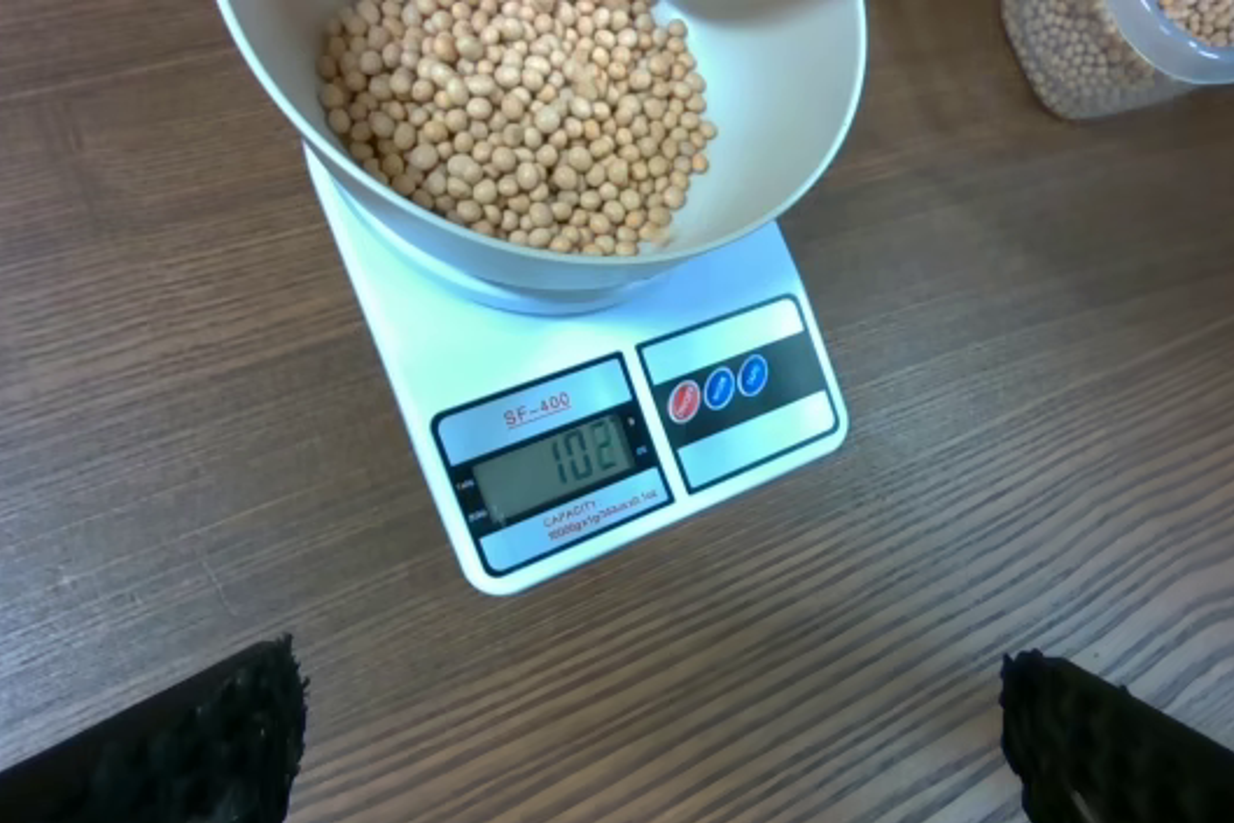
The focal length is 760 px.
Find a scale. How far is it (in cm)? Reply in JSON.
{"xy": [610, 406], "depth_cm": 25.8}
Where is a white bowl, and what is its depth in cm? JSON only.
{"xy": [780, 47], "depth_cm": 24.3}
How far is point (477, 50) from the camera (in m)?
0.219
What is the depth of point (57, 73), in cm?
24.1
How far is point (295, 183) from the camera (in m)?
0.258
